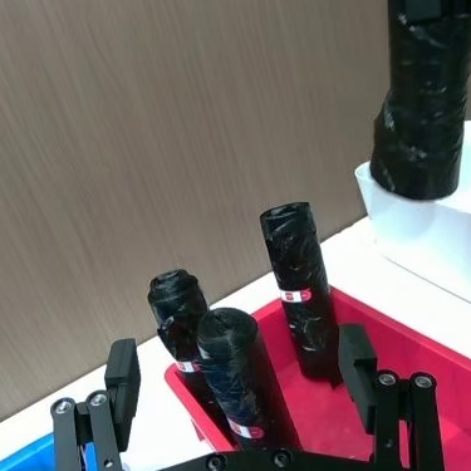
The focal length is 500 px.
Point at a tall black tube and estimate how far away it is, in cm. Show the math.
Pixel: (236, 364)
Endpoints: (215, 393), (274, 372)
Span in the image = √((274 − 215)² + (393 − 372)²) = 63 px
Actual span ≈ 4.1 cm
Distance from the camera = focal length × actual span ÷ span in the image = 500 × 4.1 ÷ 63 = 32.5 cm
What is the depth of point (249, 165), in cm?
63.0
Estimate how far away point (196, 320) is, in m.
0.389
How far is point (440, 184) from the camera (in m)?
0.324
